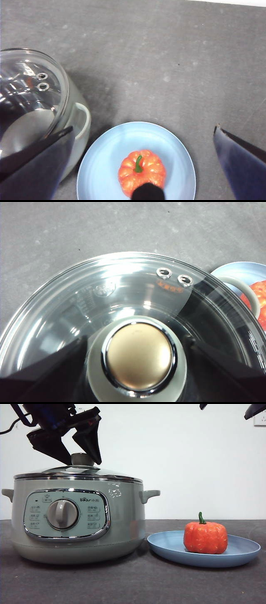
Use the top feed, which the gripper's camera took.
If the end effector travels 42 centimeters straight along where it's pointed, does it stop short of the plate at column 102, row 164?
no
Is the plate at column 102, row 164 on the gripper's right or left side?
left
